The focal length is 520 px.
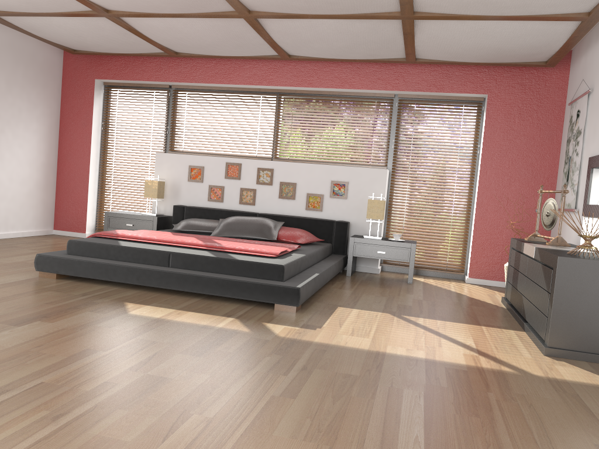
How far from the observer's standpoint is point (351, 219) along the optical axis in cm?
600

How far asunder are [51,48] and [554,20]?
5.85 metres

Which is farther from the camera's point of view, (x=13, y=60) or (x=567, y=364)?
(x=13, y=60)

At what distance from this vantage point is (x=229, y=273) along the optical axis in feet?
12.9

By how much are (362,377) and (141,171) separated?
17.2ft

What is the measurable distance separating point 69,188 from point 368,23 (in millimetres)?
4615

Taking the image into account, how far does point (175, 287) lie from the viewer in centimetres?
387

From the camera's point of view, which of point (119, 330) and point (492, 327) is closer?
point (119, 330)

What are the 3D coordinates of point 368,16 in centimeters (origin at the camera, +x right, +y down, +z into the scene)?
(58, -173, 431)

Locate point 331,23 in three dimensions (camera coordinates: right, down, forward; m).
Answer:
(0.29, -1.77, 4.56)

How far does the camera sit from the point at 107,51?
20.6 ft

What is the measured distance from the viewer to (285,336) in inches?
121

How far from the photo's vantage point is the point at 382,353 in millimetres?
2887

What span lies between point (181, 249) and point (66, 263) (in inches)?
34.8

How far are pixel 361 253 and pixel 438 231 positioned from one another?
1.14m

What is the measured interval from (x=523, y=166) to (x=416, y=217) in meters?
1.28

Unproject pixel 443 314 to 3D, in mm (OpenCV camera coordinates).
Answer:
(1126, 706, 4050)

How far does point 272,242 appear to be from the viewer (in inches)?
196

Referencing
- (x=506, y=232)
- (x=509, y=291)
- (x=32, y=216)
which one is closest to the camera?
(x=509, y=291)

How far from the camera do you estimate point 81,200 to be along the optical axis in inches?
273

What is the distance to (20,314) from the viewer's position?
3057mm

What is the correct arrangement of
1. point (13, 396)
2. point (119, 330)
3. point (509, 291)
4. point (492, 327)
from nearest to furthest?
point (13, 396)
point (119, 330)
point (492, 327)
point (509, 291)
